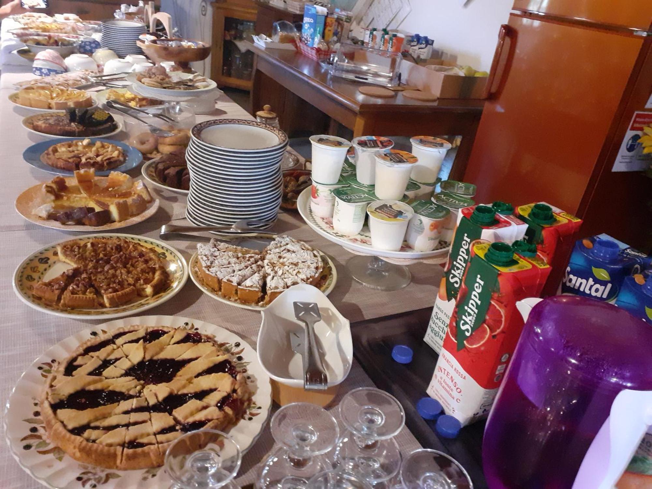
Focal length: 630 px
[INFO] the cake stand with pedestal located at <369, 255> longest visible dimension (centimetres): 29.9
[INFO] the pastry located at <140, 395> maximum length (centimetres): 27.5
[INFO] the ceramic plate with floral rim located at <55, 266> overall length (centimetres): 29.2
